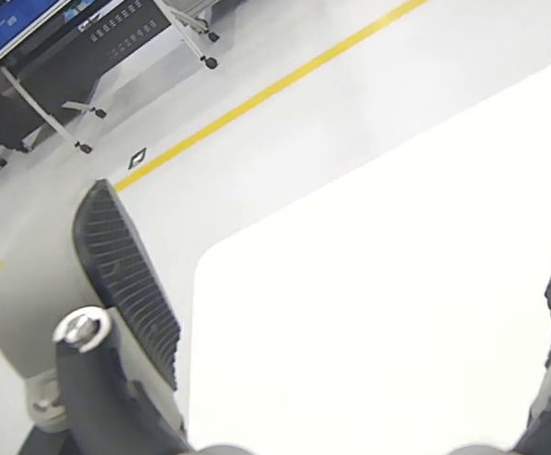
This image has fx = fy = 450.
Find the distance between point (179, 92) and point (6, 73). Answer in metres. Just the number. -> 0.98
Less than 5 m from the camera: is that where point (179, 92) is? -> Yes.
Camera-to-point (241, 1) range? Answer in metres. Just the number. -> 2.94
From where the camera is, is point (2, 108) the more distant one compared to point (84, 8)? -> Yes.
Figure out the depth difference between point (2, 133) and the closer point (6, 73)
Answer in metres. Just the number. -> 0.86
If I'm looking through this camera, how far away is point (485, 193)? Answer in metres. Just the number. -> 0.35
